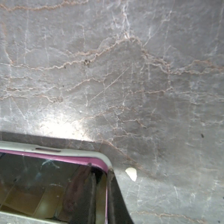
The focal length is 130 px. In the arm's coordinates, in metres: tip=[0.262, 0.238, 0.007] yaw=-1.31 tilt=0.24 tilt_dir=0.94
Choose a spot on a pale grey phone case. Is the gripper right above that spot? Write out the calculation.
Pale grey phone case: at (14, 144)
Spot straight below the gripper: (99, 175)
Error right in the image ≈ -0.078 m
Error up in the image ≈ 0.016 m
Image right, in the arm's axes = (cos(yaw), sin(yaw)) = (cos(-1.31), sin(-1.31)) = (0.258, -0.966)
Image up, in the arm's axes = (-sin(yaw), cos(yaw)) = (0.966, 0.258)
Move = error right × image right + error up × image up = -0.078 × (0.258, -0.966) + 0.016 × (0.966, 0.258) = (-0.005, 0.079) m
New position = tip + move = (0.262, 0.238) + (-0.005, 0.079) = (0.257, 0.317) m
Distance to move = √((-0.005)² + 0.079²) = 0.079 m
Lined up (within 0.02 m)? 0.079 ≥ 0.02, so no
